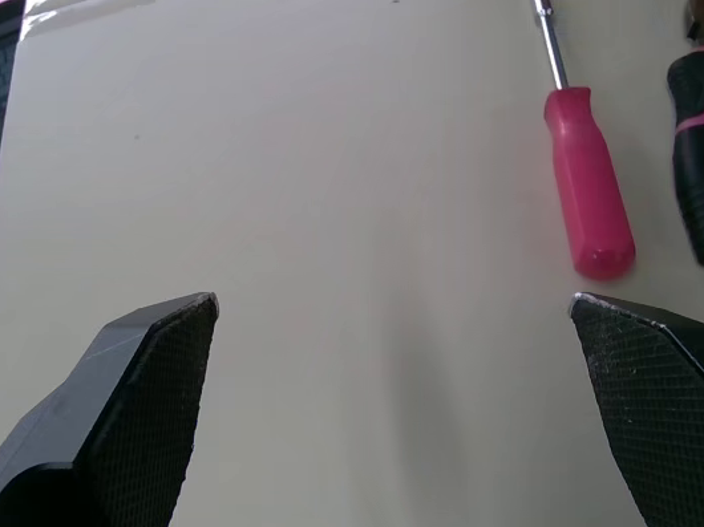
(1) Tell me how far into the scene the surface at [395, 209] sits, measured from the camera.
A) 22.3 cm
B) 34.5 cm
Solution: A
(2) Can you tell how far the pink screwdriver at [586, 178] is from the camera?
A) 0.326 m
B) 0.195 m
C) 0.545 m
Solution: B
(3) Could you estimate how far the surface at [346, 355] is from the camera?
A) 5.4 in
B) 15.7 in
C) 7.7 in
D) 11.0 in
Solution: C
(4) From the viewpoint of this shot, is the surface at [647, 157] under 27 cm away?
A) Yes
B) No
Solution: A
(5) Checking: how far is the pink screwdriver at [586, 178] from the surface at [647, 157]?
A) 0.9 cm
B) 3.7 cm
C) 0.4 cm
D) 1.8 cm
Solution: B
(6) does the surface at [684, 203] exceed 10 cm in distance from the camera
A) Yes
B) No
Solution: A
